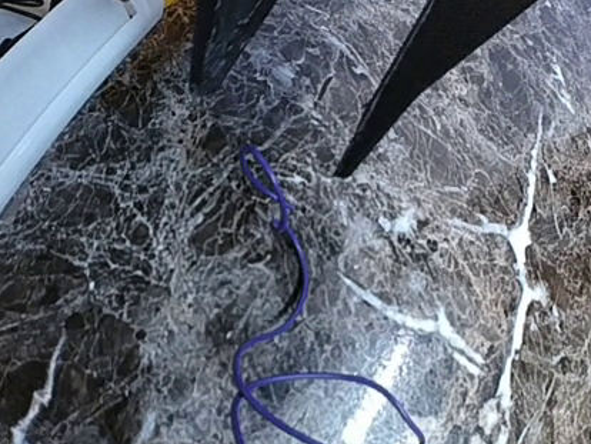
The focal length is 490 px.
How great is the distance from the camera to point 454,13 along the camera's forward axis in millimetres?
93

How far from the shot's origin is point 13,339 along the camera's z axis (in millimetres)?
126

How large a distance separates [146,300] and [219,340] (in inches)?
1.03

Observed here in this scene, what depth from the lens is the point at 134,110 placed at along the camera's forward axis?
17.2 centimetres

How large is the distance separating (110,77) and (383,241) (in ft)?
0.40

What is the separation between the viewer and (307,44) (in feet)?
0.71

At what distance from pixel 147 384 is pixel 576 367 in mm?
191

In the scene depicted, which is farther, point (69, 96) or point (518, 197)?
point (518, 197)

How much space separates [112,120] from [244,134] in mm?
50

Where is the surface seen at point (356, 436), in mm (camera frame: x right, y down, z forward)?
(22, 71, 153)

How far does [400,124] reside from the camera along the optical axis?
8.53 inches

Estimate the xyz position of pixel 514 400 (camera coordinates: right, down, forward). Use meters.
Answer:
(0.093, 0.073, 0.182)

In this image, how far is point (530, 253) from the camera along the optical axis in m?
0.22

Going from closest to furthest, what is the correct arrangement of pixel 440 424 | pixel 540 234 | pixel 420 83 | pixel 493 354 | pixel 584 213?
1. pixel 420 83
2. pixel 440 424
3. pixel 493 354
4. pixel 540 234
5. pixel 584 213

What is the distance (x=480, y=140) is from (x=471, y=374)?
11.6 cm

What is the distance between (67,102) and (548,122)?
262 millimetres

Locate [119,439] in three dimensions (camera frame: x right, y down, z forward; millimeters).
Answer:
(-50, 64, 127)

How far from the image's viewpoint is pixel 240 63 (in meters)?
0.20

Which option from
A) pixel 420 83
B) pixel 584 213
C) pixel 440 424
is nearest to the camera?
pixel 420 83

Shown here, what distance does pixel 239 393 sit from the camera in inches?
5.71

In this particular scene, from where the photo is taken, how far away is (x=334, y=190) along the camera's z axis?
0.19m

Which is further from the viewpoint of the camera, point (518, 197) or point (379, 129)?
point (518, 197)

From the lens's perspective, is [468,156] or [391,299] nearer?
[391,299]
